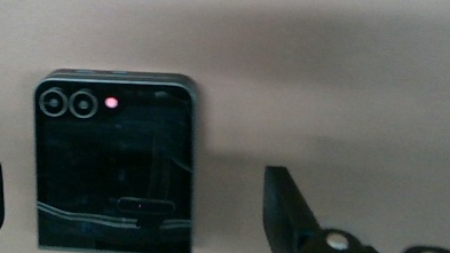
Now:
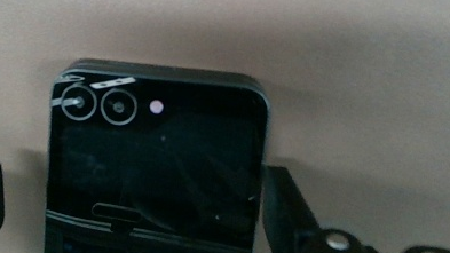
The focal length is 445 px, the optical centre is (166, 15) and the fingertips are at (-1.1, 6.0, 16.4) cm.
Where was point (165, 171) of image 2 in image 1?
[124, 151]
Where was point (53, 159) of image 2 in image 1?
[38, 146]
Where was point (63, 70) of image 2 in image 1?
[41, 78]
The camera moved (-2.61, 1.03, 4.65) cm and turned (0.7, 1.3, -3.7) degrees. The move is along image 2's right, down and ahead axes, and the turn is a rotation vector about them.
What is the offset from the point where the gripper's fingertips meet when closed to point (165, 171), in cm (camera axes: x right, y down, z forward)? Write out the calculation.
Match in image 1: (124, 151)
Lens distortion: small
Corrected for the turn = (124, 151) rotated by (-0.7, -1.3, 3.7) degrees = (105, 154)
Parallax in x = 105 − 165 = -60 px
Pixels from centre = 105 − 166 = -61 px
Depth = (focal length × move right − pixels from centre × move ahead) ÷ parallax = (445 × (-2.61) − (-61) × 4.65) ÷ (-60) = (-1161.45 − (-283.65)) ÷ (-60) = -877.8 ÷ (-60) = 14.6 cm
Right of the camera = (x − centre x) × depth ÷ focal length = (165 − 166) × 14.6 ÷ 445 = 0.0 cm
Down from the camera = (y − centre y) × depth ÷ focal length = (171 − 15) × 14.6 ÷ 445 = 5.1 cm
From the fingertips = (right, down, depth) − fingertips = (0.0, 5.1, 14.6) − (-1.1, 6.0, 16.4) = (1.1, -0.9, -1.8) cm
Between the fingers? maybe
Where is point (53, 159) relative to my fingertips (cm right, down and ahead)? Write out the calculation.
Match in image 1: (38, 146)
Lens distortion: small
Corrected for the turn = (38, 146) rotated by (-0.7, -1.3, 3.7) degrees = (18, 144)
Parallax in x = 18 − 53 = -35 px
Pixels from centre = 18 − 166 = -148 px
Depth = (focal length × move right − pixels from centre × move ahead) ÷ parallax = (445 × (-2.61) − (-148) × 4.65) ÷ (-35) = (-1161.45 − (-688.2)) ÷ (-35) = -473.25 ÷ (-35) = 13.5 cm
Right of the camera = (x − centre x) × depth ÷ focal length = (53 − 166) × 13.5 ÷ 445 = -3.4 cm
Down from the camera = (y − centre y) × depth ÷ focal length = (159 − 15) × 13.5 ÷ 445 = 4.4 cm
From the fingertips = (right, down, depth) − fingertips = (-3.4, 4.4, 13.5) − (-1.1, 6.0, 16.4) = (-2.3, -1.6, -2.9) cm
Between the fingers? no
